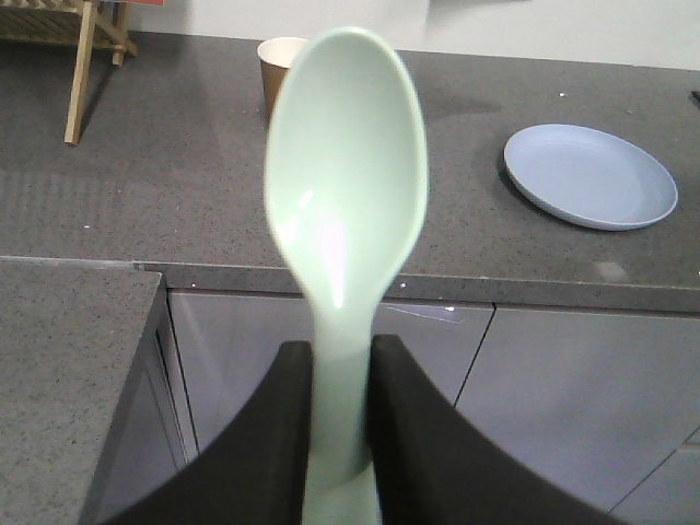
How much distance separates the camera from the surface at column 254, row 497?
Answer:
Close to 2.5 in.
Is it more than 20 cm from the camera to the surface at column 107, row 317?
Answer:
yes
